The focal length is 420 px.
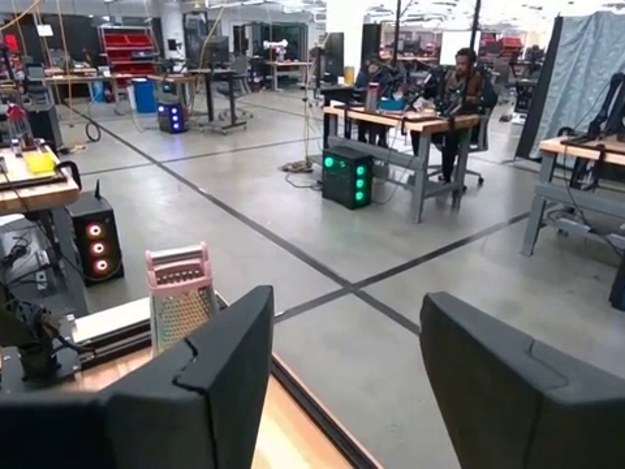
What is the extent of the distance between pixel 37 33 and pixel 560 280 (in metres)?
6.412

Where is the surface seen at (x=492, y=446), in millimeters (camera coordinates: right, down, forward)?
(31, 36, 72)

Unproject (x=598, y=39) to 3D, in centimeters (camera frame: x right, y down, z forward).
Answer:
(305.7, -208.2, 448.8)

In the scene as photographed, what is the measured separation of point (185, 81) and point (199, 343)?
6976mm

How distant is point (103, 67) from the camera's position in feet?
19.960

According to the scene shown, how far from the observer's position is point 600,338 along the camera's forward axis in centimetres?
228.5

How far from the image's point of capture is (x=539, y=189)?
2.893 m

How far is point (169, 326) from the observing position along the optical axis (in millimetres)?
785

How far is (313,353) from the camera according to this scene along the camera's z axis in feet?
7.028

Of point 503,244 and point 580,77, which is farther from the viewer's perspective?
point 580,77

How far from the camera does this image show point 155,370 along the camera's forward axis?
0.207ft

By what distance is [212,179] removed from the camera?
452.8 centimetres

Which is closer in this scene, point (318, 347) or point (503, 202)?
point (318, 347)

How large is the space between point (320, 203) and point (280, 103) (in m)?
3.874

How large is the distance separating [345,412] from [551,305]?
5.032 feet

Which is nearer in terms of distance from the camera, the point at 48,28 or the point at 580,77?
the point at 580,77

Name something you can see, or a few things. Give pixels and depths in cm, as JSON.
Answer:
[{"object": "polished grey concrete floor", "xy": [326, 306], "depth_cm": 251.8}]

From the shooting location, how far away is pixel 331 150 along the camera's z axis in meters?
3.921
